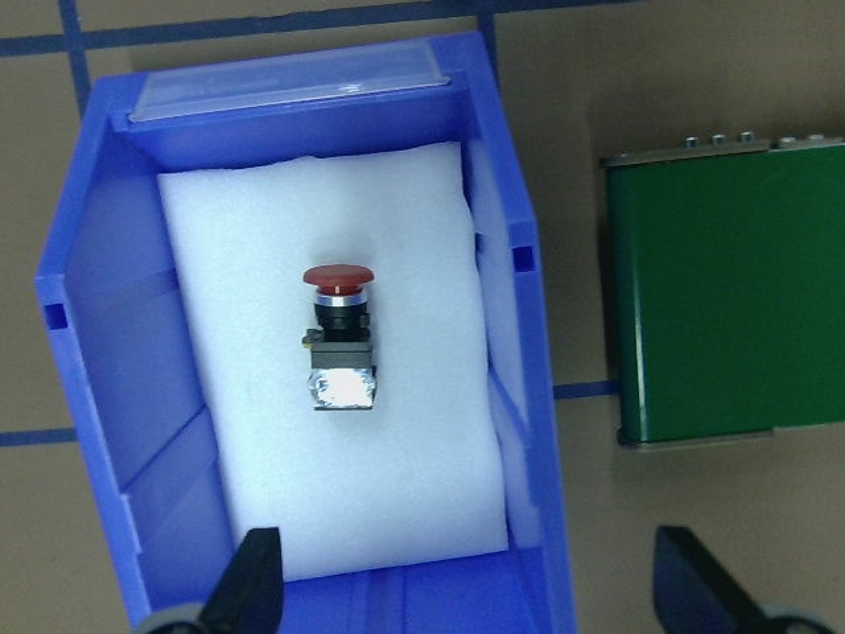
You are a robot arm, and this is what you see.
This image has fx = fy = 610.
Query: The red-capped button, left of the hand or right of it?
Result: My answer: left.
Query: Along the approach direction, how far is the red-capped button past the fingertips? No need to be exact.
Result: Close to 166mm.
